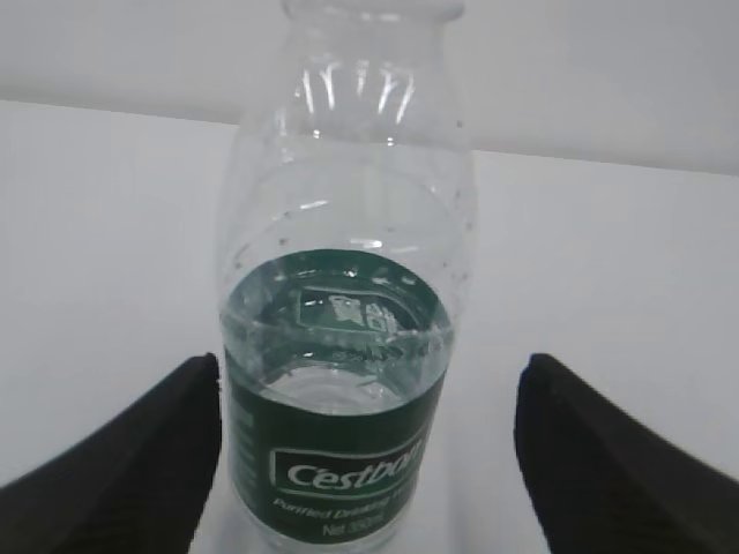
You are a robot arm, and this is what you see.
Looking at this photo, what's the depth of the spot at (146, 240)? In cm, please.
About 29.2 cm.
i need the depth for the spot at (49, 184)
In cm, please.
About 32.6 cm.
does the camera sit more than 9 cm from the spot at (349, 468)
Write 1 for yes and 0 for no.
1
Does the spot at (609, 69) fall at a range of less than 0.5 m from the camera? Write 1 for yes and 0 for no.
1
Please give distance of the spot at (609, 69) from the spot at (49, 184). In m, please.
0.367 m or so.
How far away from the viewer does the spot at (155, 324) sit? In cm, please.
Looks like 24.5 cm.
